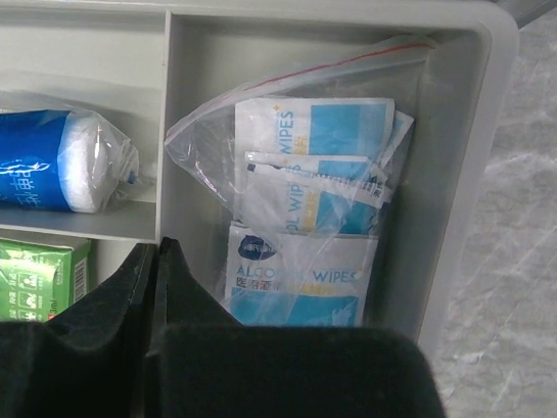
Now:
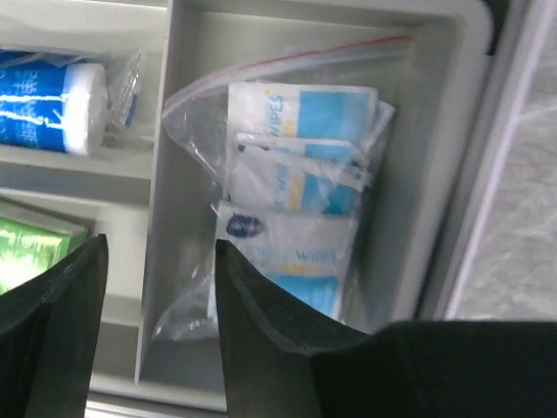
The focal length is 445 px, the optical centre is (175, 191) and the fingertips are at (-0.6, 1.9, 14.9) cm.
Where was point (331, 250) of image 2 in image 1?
[349, 270]
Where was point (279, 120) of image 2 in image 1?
[290, 136]
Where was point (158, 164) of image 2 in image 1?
[163, 194]
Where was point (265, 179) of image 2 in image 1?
[276, 198]
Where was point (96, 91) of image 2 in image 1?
[93, 142]
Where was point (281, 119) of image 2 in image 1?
[292, 135]
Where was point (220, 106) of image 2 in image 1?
[226, 128]
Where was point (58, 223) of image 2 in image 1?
[58, 239]
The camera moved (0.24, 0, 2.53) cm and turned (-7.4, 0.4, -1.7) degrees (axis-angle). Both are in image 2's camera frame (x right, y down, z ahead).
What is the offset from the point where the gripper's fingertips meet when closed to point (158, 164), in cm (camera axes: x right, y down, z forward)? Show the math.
In image 1: (163, 194)
Lens distortion: too large to triangulate
Depth by eye: about 13.9 cm
Right of the camera = (x - centre x) * depth / focal length = (158 - 175) * 13.9 / 445 = -0.5 cm
Down from the camera = (y - centre y) * depth / focal length = (164 - 191) * 13.9 / 445 = -0.8 cm
Offset = (right, down, depth) - fingertips = (-0.5, -0.8, 13.9) - (-0.6, 1.9, 14.9) = (0.1, -2.7, -1.0) cm
Between the fingers? no
